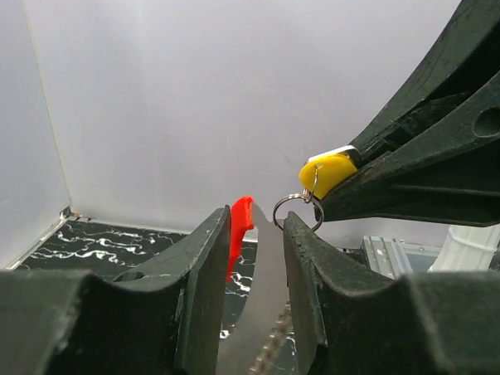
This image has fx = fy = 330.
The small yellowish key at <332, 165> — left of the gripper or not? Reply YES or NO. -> NO.
